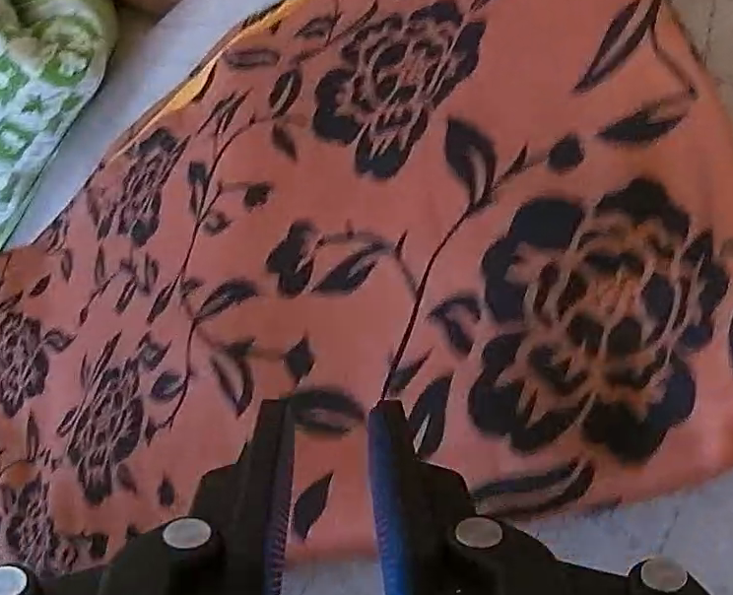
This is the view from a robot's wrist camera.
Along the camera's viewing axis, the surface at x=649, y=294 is 13.5cm out.
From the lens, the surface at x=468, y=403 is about 16.2cm away.
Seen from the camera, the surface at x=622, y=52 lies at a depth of 14.8cm.
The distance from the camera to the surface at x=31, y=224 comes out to 55.7cm.
